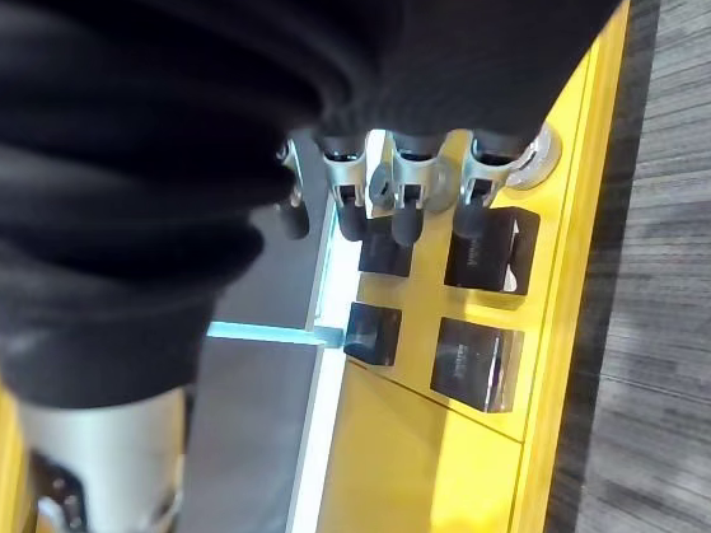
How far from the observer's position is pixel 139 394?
72 millimetres

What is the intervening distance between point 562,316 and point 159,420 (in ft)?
1.558

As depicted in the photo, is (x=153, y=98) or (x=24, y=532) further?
(x=24, y=532)

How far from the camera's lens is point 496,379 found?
0.463m

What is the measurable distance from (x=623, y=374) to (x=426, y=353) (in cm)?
26.5

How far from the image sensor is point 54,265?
2.42 inches

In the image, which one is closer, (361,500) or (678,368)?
(678,368)

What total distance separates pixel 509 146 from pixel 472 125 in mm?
18

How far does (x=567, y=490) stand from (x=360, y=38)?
0.699m

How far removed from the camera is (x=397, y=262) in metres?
0.666

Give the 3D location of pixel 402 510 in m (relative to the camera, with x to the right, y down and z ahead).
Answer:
(0.074, 0.382, 0.608)

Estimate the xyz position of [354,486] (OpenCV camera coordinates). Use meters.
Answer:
(-0.002, 0.410, 0.727)

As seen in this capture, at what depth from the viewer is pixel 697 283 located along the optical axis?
492mm

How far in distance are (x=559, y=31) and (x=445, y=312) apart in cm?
52.0

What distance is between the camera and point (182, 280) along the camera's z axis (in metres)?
0.072

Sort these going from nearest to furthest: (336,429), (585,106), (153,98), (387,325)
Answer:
(153,98)
(585,106)
(387,325)
(336,429)

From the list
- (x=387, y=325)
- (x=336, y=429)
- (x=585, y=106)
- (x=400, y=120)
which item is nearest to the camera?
(x=400, y=120)

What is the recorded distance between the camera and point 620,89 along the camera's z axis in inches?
24.32

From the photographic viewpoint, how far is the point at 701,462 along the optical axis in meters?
0.451

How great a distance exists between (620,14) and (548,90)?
517 millimetres

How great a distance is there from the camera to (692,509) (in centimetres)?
44.8

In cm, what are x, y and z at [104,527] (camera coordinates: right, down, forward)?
(-5.0, 5.2, 7.7)

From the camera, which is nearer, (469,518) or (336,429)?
(469,518)
